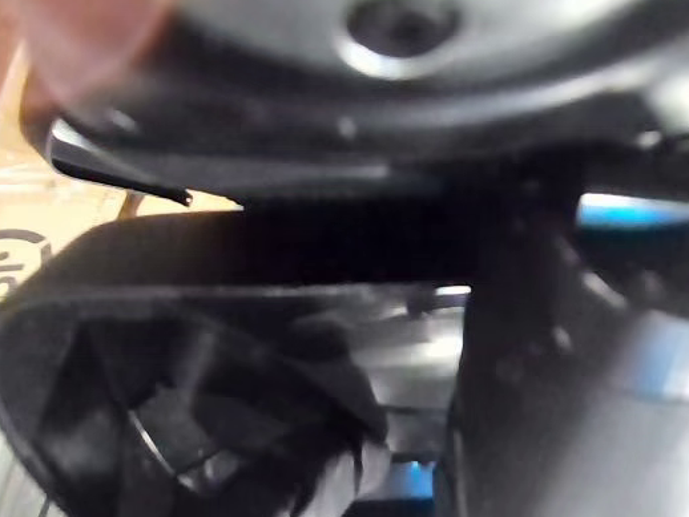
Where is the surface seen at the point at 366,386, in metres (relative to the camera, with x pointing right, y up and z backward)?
(0.005, -0.032, -0.097)

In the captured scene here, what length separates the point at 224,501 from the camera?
8.1 centimetres

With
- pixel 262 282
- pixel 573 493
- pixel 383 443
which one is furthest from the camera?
pixel 383 443

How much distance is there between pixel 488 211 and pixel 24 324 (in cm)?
9.6

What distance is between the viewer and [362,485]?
10.5cm

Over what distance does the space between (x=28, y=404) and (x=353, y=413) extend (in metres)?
0.076

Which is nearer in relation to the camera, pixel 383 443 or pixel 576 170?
pixel 576 170

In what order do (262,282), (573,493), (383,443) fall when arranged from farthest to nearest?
1. (383,443)
2. (262,282)
3. (573,493)

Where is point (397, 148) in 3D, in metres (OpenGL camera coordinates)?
(0.008, 0.017, -0.062)

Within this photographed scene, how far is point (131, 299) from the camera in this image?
0.084 m

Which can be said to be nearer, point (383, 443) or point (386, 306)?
point (386, 306)

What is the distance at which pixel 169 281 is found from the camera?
8.4 cm

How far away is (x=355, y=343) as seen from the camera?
0.089m

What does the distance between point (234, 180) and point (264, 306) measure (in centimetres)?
2.5

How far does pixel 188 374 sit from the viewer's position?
100 mm

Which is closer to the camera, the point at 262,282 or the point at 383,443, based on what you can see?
the point at 262,282

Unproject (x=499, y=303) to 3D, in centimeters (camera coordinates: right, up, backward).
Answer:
(2.5, -0.7, -6.2)

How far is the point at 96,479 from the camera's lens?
0.109 m

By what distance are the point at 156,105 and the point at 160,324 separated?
49mm

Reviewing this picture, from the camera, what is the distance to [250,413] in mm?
102

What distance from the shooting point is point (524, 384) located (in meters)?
0.057

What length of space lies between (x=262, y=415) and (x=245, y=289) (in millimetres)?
41

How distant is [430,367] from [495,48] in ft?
0.216
